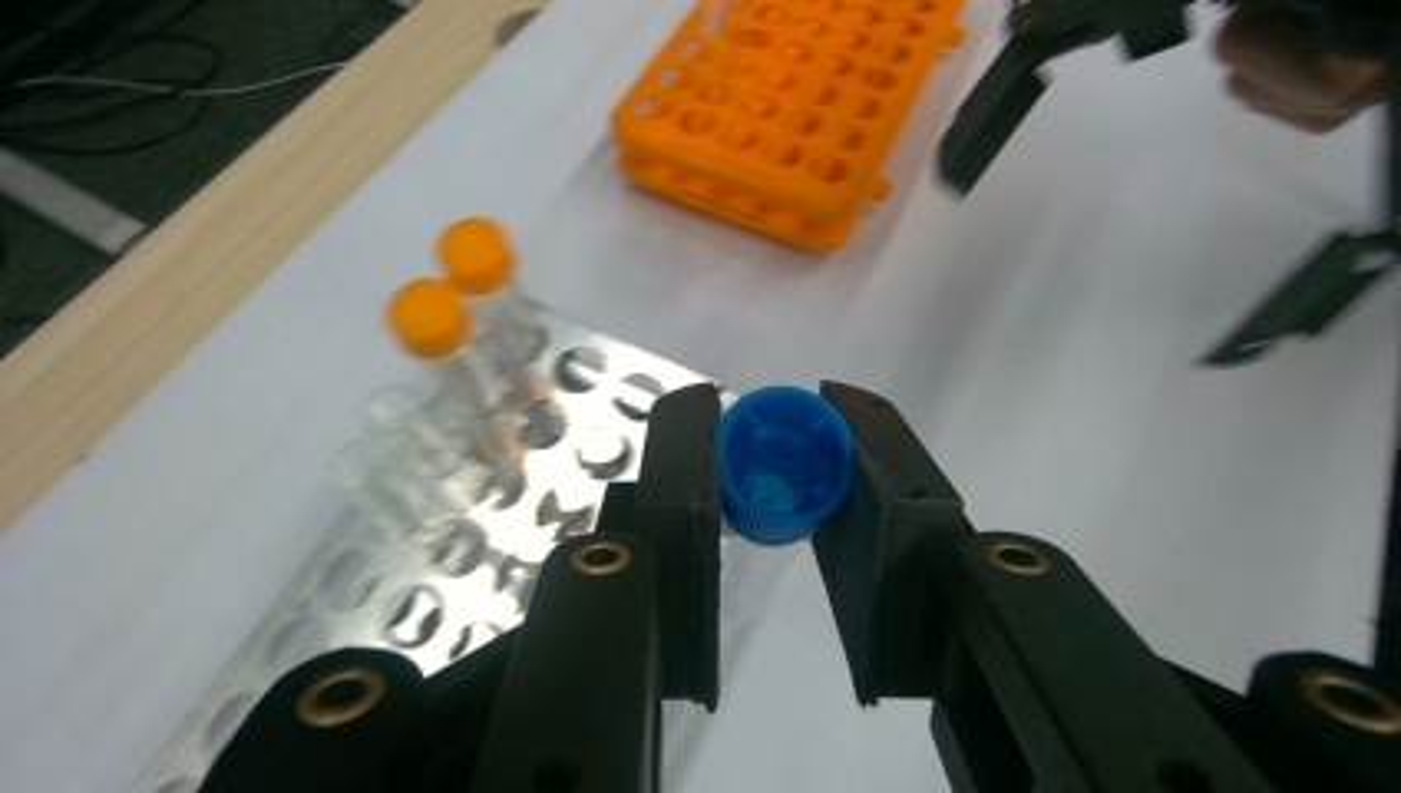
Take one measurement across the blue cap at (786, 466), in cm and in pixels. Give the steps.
Real size ≈ 1.9 cm
Opposite edges: (786, 388), (786, 543)
Size in pixels = 543 − 388 = 155 px
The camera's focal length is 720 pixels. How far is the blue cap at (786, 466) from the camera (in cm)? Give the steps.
Distance = focal length × real size / size in pixels = 720 × 1.9 / 155 = 8.8 cm
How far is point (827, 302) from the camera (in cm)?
34.8
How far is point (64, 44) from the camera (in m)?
1.413
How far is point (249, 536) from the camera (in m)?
0.292
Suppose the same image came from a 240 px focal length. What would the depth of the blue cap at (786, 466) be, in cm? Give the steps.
Distance = focal length × real size / size in pixels = 240 × 1.9 / 155 = 2.9 cm
